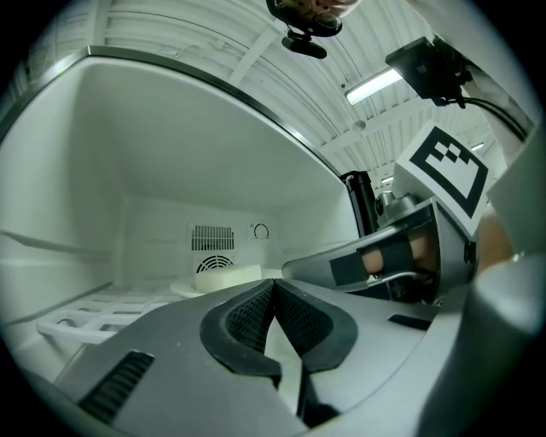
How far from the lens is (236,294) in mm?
75

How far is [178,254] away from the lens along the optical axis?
0.19 metres

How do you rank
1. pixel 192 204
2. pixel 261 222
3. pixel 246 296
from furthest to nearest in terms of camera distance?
pixel 261 222 > pixel 192 204 > pixel 246 296

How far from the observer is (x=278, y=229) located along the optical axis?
356 mm

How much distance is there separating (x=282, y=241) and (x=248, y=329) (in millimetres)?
276

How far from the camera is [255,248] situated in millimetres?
300

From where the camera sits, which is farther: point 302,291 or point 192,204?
point 192,204

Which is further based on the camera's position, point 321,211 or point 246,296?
point 321,211

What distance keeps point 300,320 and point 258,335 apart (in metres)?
0.04

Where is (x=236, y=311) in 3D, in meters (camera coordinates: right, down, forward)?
(-0.022, 0.052, 0.061)

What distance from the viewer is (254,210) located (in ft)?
1.01

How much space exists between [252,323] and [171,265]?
196 mm

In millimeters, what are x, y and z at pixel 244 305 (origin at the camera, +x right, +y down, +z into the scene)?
(-18, 52, 67)

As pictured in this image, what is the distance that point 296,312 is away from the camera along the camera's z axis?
0.245ft

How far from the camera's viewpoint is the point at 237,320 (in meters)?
0.06

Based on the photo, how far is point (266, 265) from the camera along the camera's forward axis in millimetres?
309

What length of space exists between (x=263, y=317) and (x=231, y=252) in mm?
193

